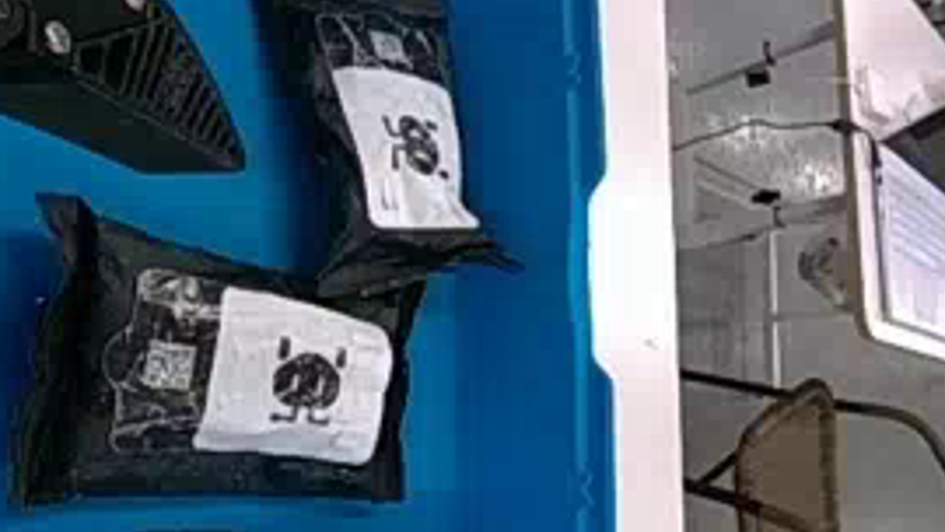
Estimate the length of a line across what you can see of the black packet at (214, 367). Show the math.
Physical span ≈ 13.1 cm
Endpoints: (35, 350), (407, 387)
Span in the image = sqrt((407 - 35)^2 + (387 - 350)^2) = 374 px
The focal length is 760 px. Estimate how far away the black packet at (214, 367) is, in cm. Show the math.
Depth = focal length * physical span / span in the image = 760 * 13.1 / 374 = 26.6 cm
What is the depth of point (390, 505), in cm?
33.3
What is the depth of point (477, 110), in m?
0.361
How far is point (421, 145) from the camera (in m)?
0.297
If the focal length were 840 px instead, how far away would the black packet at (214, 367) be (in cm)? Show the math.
Depth = focal length * physical span / span in the image = 840 * 13.1 / 374 = 29.4 cm
